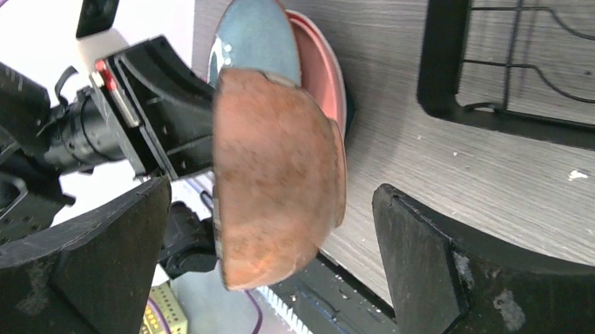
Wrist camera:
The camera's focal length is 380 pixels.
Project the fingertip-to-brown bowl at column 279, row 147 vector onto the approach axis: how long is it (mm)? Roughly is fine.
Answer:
~25 mm
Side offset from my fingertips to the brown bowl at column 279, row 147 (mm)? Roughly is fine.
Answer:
4 mm right
